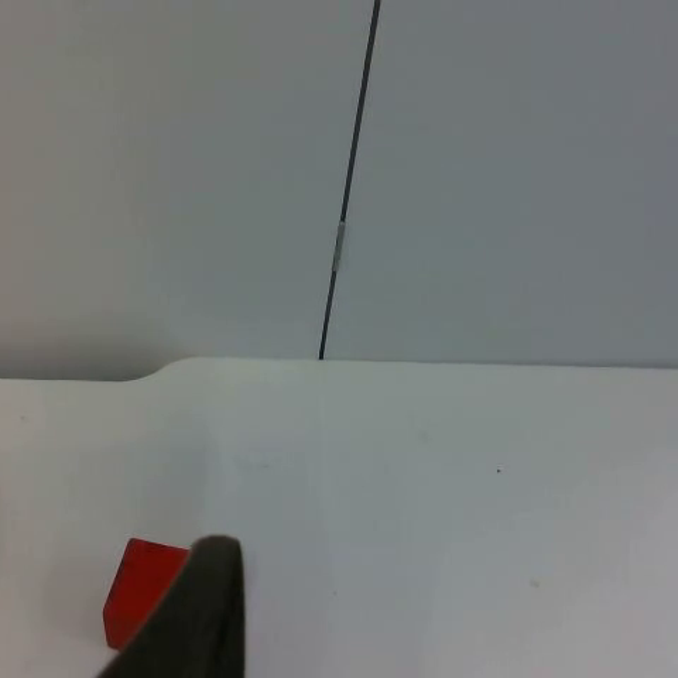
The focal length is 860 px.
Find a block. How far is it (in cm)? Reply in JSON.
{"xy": [144, 586], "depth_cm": 51.1}
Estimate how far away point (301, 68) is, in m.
0.533
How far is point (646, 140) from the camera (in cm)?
58.8
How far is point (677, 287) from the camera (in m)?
0.694
